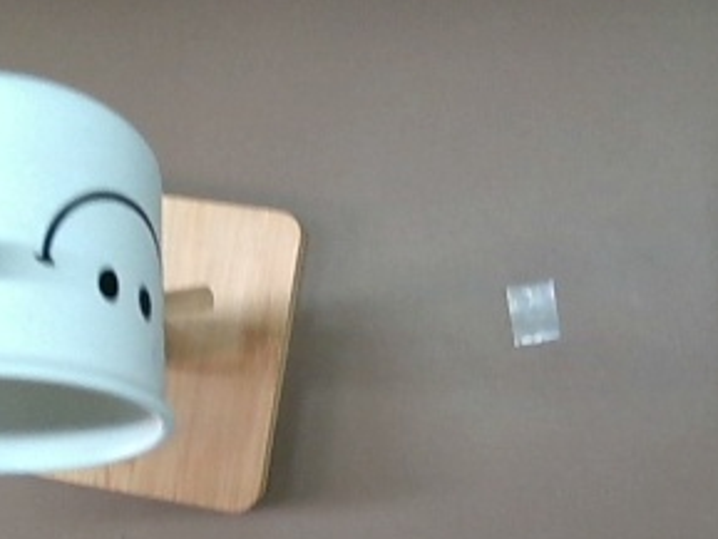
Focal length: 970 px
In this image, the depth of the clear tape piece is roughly 50 cm.
